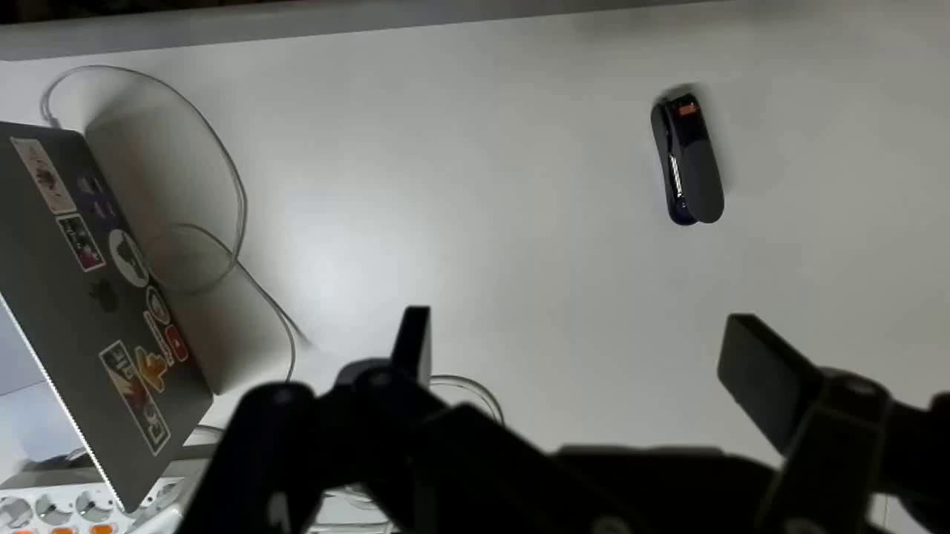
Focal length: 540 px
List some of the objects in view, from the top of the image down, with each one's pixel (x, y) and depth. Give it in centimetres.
1. black stapler: [693, 185], 52.8 cm
2. gray laptop: [76, 285], 43.6 cm
3. white cable: [471, 386], 62.1 cm
4. white power strip: [74, 500], 57.6 cm

